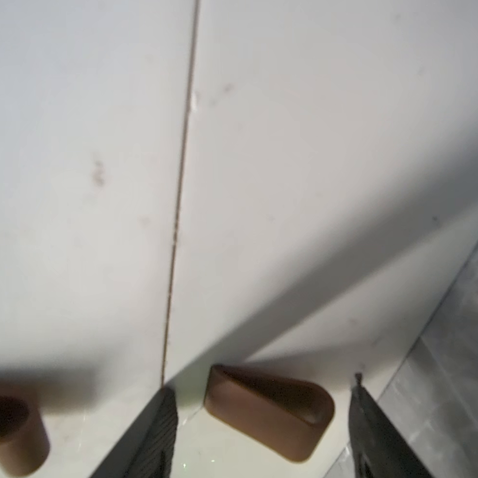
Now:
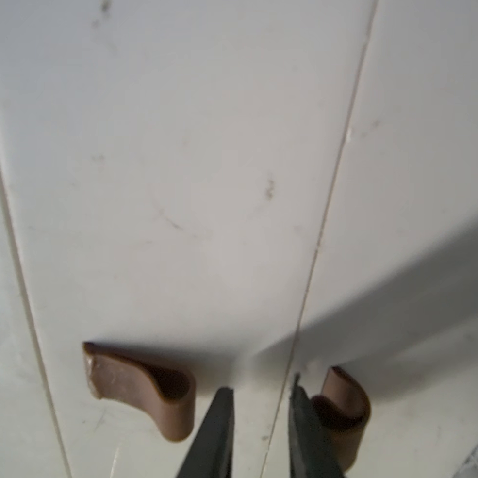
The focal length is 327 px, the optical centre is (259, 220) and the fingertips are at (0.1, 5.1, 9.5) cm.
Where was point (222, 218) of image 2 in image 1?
[43, 213]
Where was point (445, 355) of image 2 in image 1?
[331, 340]
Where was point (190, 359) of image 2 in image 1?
[36, 378]
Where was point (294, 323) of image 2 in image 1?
[161, 328]
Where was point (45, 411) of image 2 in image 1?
out of view
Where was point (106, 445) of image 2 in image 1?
out of view
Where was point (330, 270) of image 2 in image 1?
[195, 267]
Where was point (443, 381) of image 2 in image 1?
[331, 363]
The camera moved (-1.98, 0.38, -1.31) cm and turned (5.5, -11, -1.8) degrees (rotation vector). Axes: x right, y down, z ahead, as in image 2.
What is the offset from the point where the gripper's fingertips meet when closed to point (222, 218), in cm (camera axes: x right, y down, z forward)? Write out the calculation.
Match in image 1: (43, 213)
Lens distortion: small
Corrected for the turn = (43, 213) rotated by (-5.5, 11, 1.8) degrees = (123, 238)
Parallax in x = 123 - 222 = -99 px
Pixels from centre = 123 - 259 = -136 px
Depth = (focal length · move right - pixels from centre · move ahead) / parallax = (327 · (-1.98) - (-136) · (-1.31)) / (-99) = (-647.46 - 178.16) / (-99) = -825.62 / (-99) = 8.3 cm
Right of the camera = (x - centre x) · depth / focal length = (222 - 259) · 8.3 / 327 = -0.9 cm
Down from the camera = (y - centre y) · depth / focal length = (218 - 220) · 8.3 / 327 = -0.1 cm
From the fingertips = (right, down, depth) - fingertips = (-0.9, -0.1, 8.3) - (0.1, 5.1, 9.5) = (-1.0, -5.2, -1.2) cm
Would the fingertips close on that exact spot? no
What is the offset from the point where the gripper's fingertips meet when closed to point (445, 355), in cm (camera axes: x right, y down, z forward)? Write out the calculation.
Match in image 1: (331, 340)
Lens distortion: small
Corrected for the turn = (331, 340) rotated by (-5.5, 11, 1.8) degrees = (401, 390)
Parallax in x = 401 - 445 = -44 px
Pixels from centre = 401 - 259 = 142 px
Depth = (focal length · move right - pixels from centre · move ahead) / parallax = (327 · (-1.98) - 142 · (-1.31)) / (-44) = (-647.46 - (-186.02)) / (-44) = -461.44 / (-44) = 10.5 cm
Right of the camera ≈ 6.0 cm
Down from the camera ≈ 4.1 cm
From the fingertips = (right, down, depth) - fingertips = (6.0, 4.1, 10.5) - (0.1, 5.1, 9.5) = (5.9, -1.0, 1.0) cm
Would the fingertips close on that exact spot? no
